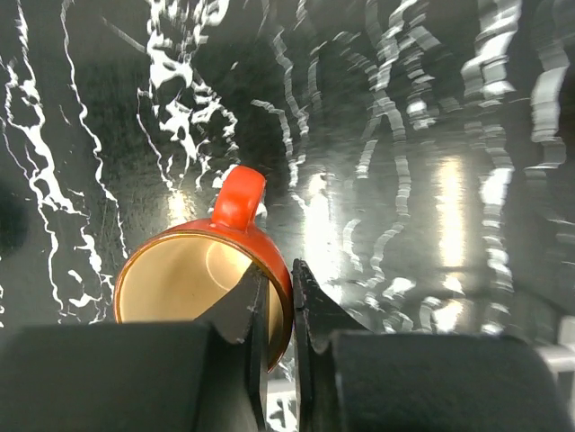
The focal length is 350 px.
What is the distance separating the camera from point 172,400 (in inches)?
1.41

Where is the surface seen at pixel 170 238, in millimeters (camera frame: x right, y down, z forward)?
(-39, 6, 116)

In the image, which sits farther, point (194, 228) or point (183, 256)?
point (183, 256)

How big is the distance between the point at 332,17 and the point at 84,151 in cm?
19.0

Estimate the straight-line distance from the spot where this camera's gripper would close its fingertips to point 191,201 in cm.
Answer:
12.5

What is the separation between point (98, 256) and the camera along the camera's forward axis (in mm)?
257

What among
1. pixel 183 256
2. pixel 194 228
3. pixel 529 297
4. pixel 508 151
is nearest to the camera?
pixel 194 228

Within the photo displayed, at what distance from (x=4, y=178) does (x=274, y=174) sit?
18.8cm

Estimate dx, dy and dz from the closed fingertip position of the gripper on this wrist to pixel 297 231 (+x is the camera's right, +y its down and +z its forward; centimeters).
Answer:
(0.9, -1.0, 10.8)

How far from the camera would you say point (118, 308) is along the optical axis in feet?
0.404

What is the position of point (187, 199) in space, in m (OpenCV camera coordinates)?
(-0.072, -0.014, 0.249)

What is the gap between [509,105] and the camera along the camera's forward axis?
0.792 feet

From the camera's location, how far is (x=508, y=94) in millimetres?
240

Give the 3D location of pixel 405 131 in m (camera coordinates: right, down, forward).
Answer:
(0.081, -0.061, 0.243)

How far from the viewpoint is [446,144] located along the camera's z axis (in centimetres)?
24.6

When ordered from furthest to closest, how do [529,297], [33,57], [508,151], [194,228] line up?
[529,297]
[508,151]
[33,57]
[194,228]

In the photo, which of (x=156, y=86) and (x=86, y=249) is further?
(x=86, y=249)

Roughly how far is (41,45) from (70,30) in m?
0.021

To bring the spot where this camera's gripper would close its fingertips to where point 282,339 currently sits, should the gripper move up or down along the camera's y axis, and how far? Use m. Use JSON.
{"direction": "down", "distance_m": 0.022}

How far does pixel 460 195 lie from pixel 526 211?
54 millimetres

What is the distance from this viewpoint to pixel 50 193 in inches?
9.64

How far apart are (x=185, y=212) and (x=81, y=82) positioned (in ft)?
0.357

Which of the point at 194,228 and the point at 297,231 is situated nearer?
the point at 194,228

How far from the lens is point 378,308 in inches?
10.77

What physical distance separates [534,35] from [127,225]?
1.013ft

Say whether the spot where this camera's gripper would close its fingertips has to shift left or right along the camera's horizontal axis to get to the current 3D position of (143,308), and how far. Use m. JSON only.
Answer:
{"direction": "left", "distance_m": 0.052}

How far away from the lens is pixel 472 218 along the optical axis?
0.851ft
